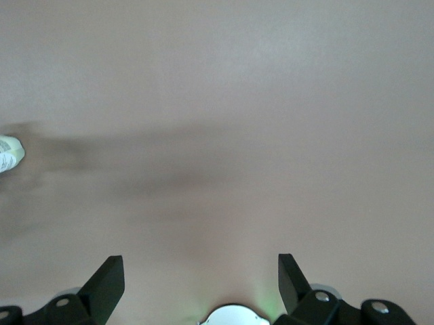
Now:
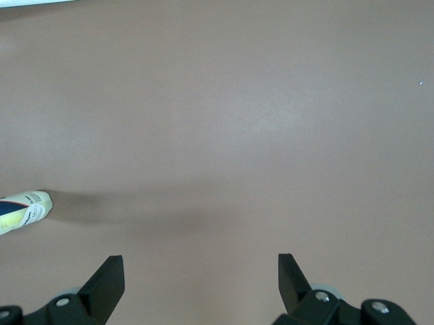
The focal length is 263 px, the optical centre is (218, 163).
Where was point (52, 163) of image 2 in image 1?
[16, 104]
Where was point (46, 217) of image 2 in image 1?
[18, 166]
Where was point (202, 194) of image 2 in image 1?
[194, 138]
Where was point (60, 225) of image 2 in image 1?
[36, 175]
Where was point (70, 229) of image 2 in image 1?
[49, 179]
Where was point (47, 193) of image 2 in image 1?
[17, 140]
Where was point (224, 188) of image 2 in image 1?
[219, 130]
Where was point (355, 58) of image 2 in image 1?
out of view
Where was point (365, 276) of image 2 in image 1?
[371, 223]
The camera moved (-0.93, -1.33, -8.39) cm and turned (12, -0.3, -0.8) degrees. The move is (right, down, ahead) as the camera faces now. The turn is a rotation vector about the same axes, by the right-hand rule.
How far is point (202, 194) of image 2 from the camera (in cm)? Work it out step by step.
Same point in image 1: (194, 138)
Lens distortion: small
Corrected for the turn = (194, 138) rotated by (-12, 0.3, 0.8) degrees = (195, 193)
Disparity in x = 195 - 202 = -7 px, too small to triangulate
Depth by eye ~ 63.6 cm
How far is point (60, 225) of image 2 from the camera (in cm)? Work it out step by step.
Same point in image 1: (36, 175)
Lens distortion: small
Corrected for the turn = (36, 175) rotated by (-12, 0.3, 0.8) degrees = (32, 229)
Disparity in x = 32 - 60 = -28 px
Pixels from centre = 32 - 218 = -186 px
Depth = (focal length * move right - pixels from centre * move ahead) / disparity = (263 * (-0.93) - (-186) * (-8.39)) / (-28) = (-244.59 - 1560.54) / (-28) = -1805.13 / (-28) = 64.5 cm
